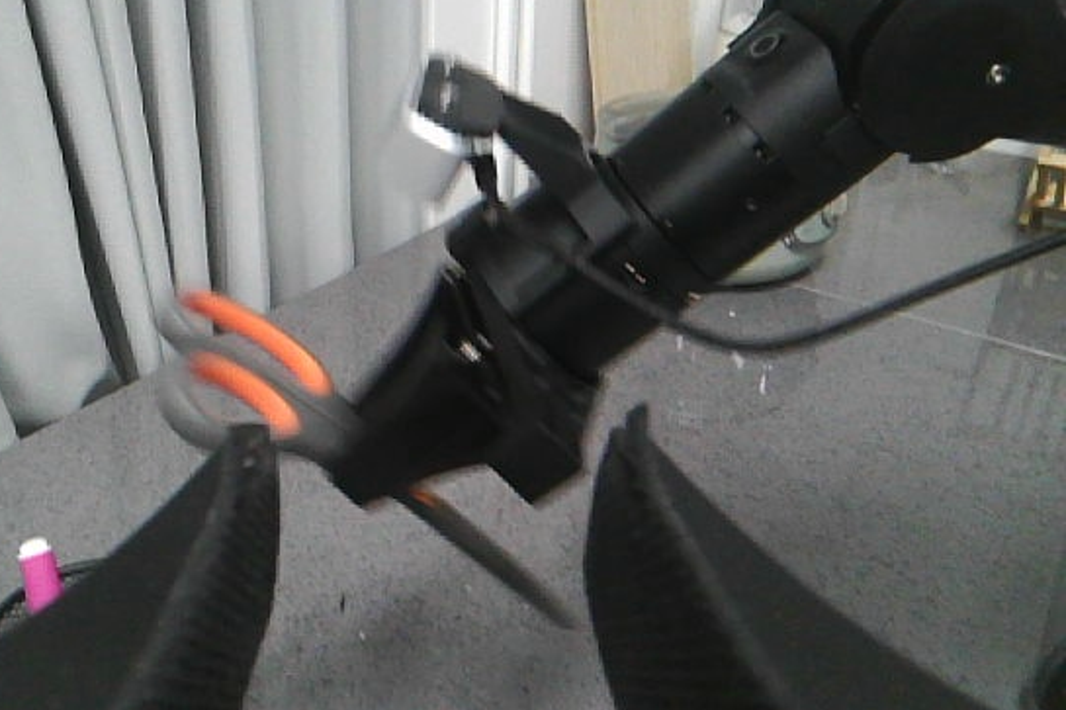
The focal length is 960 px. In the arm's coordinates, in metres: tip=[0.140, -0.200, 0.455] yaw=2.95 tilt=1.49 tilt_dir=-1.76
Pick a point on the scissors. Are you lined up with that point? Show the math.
Scissors: pixel (311, 419)
Where the gripper would land, going straight down: below the picture
Offset right in the picture ≈ -0.039 m
Offset up in the picture ≈ 0.160 m
Picture right, in the arm's axes = (cos(yaw), sin(yaw)) = (cos(2.95), sin(2.95)) = (-0.982, 0.190)
Picture up, in the arm's axes = (-sin(yaw), cos(yaw)) = (-0.190, -0.982)
Move = offset right * picture right + offset up * picture up = -0.039 * (-0.982, 0.190) + 0.160 * (-0.190, -0.982) = (0.008, -0.165) m
Target = tip + move = (0.140, -0.200) + (0.008, -0.165) = (0.148, -0.365) m
Distance to move = sqrt(0.008^2 + (-0.165)^2) = 0.165 m
Lined up (within 0.02 m)? 0.165 >= 0.02, so no
